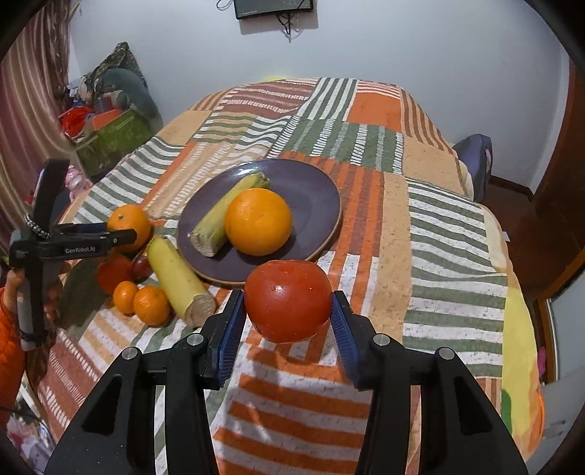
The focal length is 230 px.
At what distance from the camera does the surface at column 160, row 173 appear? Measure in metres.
0.36

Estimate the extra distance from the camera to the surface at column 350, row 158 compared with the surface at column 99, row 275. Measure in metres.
0.14

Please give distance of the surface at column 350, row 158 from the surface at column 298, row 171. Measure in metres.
0.10

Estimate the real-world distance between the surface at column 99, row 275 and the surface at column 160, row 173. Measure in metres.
0.24

